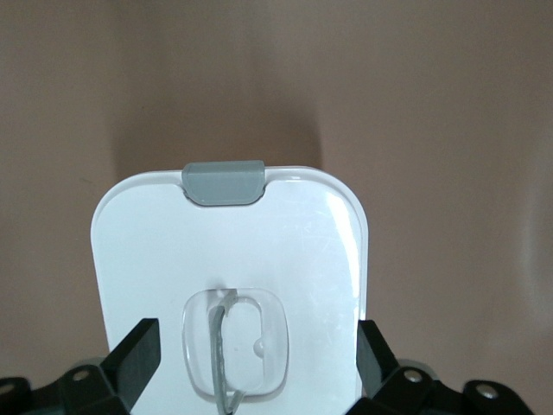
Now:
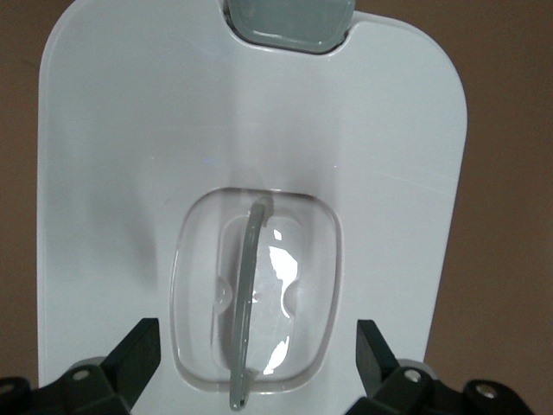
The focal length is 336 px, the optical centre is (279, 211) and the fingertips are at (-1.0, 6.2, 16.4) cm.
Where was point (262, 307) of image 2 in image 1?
[241, 353]
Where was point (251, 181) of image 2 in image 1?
[220, 284]
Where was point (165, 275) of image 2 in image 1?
[178, 340]
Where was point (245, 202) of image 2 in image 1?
[220, 296]
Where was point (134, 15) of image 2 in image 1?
[135, 206]
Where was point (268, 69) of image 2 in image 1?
[218, 219]
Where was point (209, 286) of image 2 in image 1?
[206, 343]
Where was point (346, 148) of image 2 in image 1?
[277, 257]
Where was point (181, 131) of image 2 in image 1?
[173, 262]
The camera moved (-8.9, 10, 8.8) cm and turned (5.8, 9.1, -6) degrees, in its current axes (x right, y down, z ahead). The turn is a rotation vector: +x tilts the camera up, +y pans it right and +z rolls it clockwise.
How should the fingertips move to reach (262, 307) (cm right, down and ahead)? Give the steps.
Match in image 1: (241, 353)
Lens distortion: small
Corrected for the turn = (241, 353) rotated by (-5.8, -9.1, 6) degrees = (164, 393)
Disparity in x = 164 - 262 = -98 px
Pixels from centre = 164 - 279 = -115 px
Depth = (focal length × move right - pixels from centre × move ahead) / disparity = (336 × (-8.9) - (-115) × 8.8) / (-98) = (-2990.4 - (-1012)) / (-98) = -1978.4 / (-98) = 20.2 cm
Right of the camera = (x - centre x) × depth / focal length = (262 - 279) × 20.2 / 336 = -1.0 cm
Down from the camera = (y - centre y) × depth / focal length = (307 - 211) × 20.2 / 336 = 5.8 cm
From the fingertips = (right, down, depth) - fingertips = (-1.0, 5.8, 20.2) - (-1.0, 6.2, 16.4) = (0.0, -0.4, 3.8) cm
Would closing now pinch that exact spot? no
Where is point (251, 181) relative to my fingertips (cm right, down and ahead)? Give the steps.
Match in image 1: (220, 284)
Lens distortion: small
Corrected for the turn = (220, 284) rotated by (-5.8, -9.1, 6) degrees = (151, 315)
Disparity in y = 315 - 181 = 134 px
Pixels from centre = 315 - 211 = 104 px
Depth = (focal length × move down - pixels from centre × move ahead) / disparity = (336 × 10 - 104 × 8.8) / 134 = (3360 - 915.2) / 134 = 2444.8 / 134 = 18.2 cm
Right of the camera = (x - centre x) × depth / focal length = (251 - 279) × 18.2 / 336 = -1.5 cm
Down from the camera = (y - centre y) × depth / focal length = (181 - 211) × 18.2 / 336 = -1.6 cm
From the fingertips = (right, down, depth) - fingertips = (-1.5, -1.6, 18.2) - (-1.0, 6.2, 16.4) = (-0.5, -7.8, 1.8) cm
Would closing now pinch that exact spot? no
